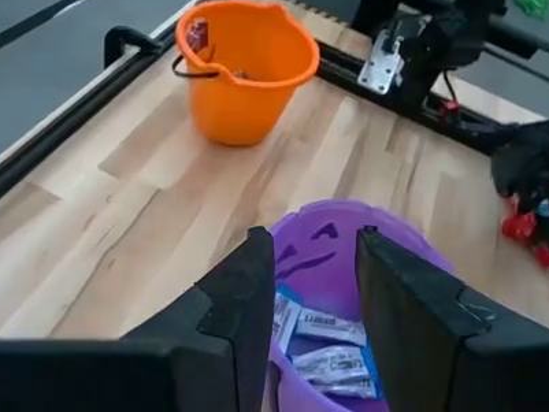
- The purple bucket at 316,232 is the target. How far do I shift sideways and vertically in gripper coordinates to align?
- You'd move 1.1in to the right and 5.5in down.
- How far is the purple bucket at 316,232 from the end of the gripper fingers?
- That's about 12.1in.
